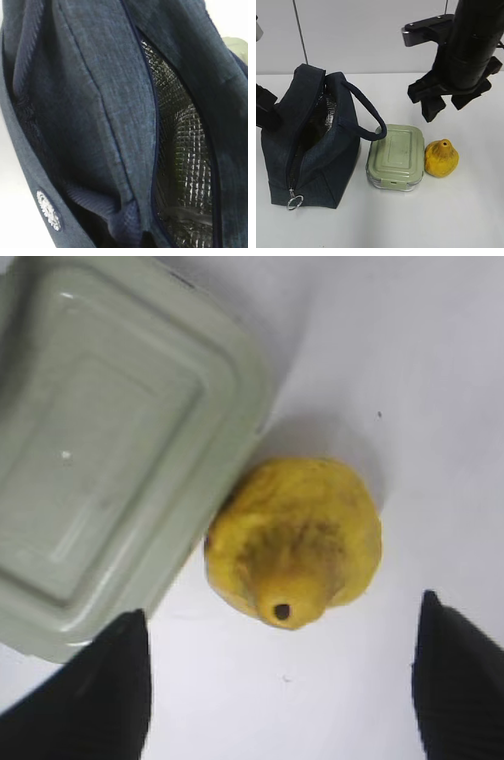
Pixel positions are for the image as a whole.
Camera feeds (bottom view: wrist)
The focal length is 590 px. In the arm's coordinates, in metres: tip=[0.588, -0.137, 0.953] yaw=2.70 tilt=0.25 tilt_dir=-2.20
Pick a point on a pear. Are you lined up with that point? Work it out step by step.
Pear: at (293, 540)
Spot straight below the gripper: (268, 557)
Error right in the picture ≈ 0.009 m
Error up in the picture ≈ 0.004 m
Picture right, in the arm's axes = (cos(yaw), sin(yaw)) = (cos(2.70), sin(2.70)) = (-0.904, 0.427)
Picture up, in the arm's axes = (-sin(yaw), cos(yaw)) = (-0.427, -0.904)
Move = error right · picture right + error up · picture up = 0.009 · (-0.904, 0.427) + 0.004 · (-0.427, -0.904) = (-0.010, 0.000) m
Target = tip + move = (0.588, -0.137) + (-0.010, 0.000) = (0.578, -0.137) m
Distance to move = √((-0.010)² + 0.000²) = 0.010 m
Lined up (within 0.02 m)? 0.010 < 0.02, so yes
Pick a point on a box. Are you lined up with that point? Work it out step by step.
Box: at (68, 461)
Spot straight below the gripper: (268, 557)
Error right in the picture ≈ -0.070 m
Error up in the picture ≈ 0.030 m
Picture right, in the arm's axes = (cos(yaw), sin(yaw)) = (cos(2.70), sin(2.70)) = (-0.904, 0.427)
Picture up, in the arm's axes = (-sin(yaw), cos(yaw)) = (-0.427, -0.904)
Move = error right · picture right + error up · picture up = -0.070 · (-0.904, 0.427) + 0.030 · (-0.427, -0.904) = (0.050, -0.057) m
Target = tip + move = (0.588, -0.137) + (0.050, -0.057) = (0.638, -0.194) m
Distance to move = √(0.050² + (-0.057)²) = 0.076 m
Lined up (within 0.02 m)? 0.076 ≥ 0.02, so no
